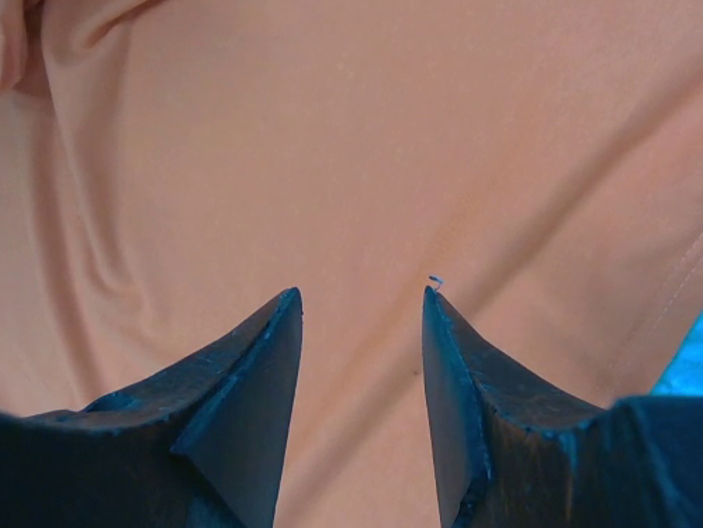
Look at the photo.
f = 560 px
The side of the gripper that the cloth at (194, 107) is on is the left.
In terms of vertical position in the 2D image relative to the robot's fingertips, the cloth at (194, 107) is further up.
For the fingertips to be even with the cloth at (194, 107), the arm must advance 14.5 cm.
